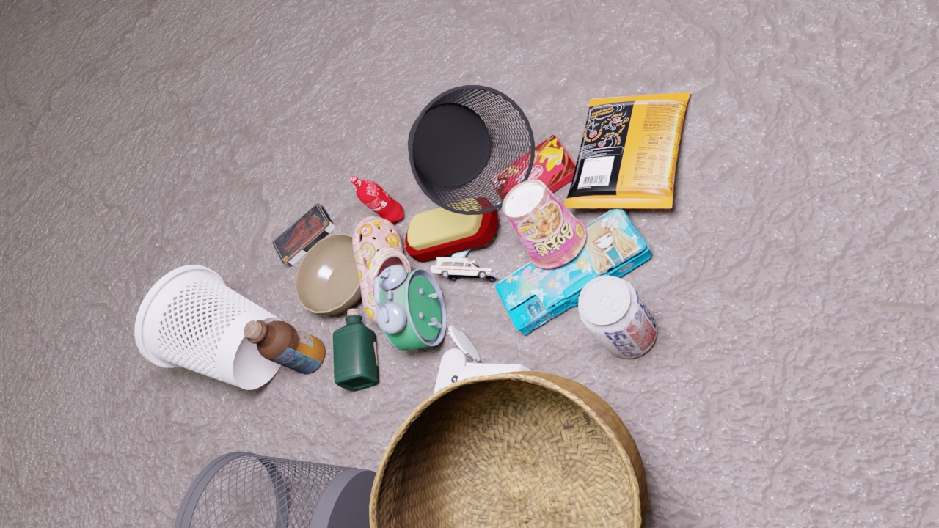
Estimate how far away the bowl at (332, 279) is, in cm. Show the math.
Edges: (329, 234), (329, 315)
True span across the view ~ 14.4 cm
Span in pixels = 315 - 234 = 81 px
Focal length ~ 670 px
Distance from the camera = focal length * true span / span in pixels = 670 * 14.4 / 81 = 119.1 cm
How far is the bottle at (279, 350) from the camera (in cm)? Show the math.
Edges: (245, 325), (321, 363)
True span across the view ~ 14.3 cm
Span in pixels = sqrt((321 - 245)**2 + (363 - 325)**2) = 85 px
Distance from the camera = focal length * true span / span in pixels = 670 * 14.3 / 85 = 112.7 cm
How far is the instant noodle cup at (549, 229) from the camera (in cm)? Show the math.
Edges: (507, 192), (573, 258)
True span across the view ~ 13.6 cm
Span in pixels = sqrt((573 - 507)**2 + (258 - 192)**2) = 93 px
Distance from the camera = focal length * true span / span in pixels = 670 * 13.6 / 93 = 98.0 cm
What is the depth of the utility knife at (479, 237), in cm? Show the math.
Edges: (497, 211), (470, 250)
True span across the view ~ 8.1 cm
Span in pixels = sqrt((497 - 470)**2 + (250 - 211)**2) = 47 px
Distance from the camera = focal length * true span / span in pixels = 670 * 8.1 / 47 = 115.5 cm
